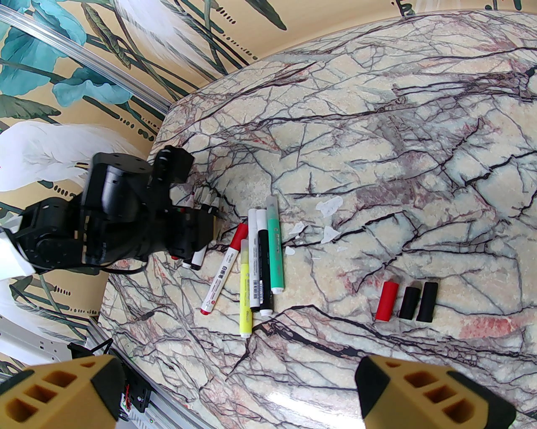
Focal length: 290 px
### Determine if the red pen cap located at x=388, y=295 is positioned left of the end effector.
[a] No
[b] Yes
[a] No

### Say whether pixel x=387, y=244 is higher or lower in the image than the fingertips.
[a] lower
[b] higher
[b] higher

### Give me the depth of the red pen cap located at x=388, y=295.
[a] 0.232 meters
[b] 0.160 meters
[a] 0.232 meters

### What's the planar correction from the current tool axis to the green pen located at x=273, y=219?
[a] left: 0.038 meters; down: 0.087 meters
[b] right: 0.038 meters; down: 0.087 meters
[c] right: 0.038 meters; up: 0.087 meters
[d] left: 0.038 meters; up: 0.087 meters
[b] right: 0.038 meters; down: 0.087 meters

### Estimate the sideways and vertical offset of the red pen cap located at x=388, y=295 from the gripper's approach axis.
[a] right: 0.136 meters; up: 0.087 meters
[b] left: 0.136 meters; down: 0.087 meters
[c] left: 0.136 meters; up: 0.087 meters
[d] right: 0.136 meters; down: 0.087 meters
[d] right: 0.136 meters; down: 0.087 meters

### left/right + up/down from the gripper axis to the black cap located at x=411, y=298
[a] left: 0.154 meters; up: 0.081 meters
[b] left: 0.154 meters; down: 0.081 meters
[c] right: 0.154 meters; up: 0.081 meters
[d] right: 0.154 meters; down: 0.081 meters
[d] right: 0.154 meters; down: 0.081 meters

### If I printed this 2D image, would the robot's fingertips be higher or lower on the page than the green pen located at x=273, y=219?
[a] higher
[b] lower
[b] lower

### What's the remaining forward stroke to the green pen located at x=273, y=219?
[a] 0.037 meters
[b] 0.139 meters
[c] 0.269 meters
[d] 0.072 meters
[c] 0.269 meters

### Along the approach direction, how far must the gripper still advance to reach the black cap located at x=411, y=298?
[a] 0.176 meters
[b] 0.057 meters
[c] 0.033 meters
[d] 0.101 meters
[d] 0.101 meters

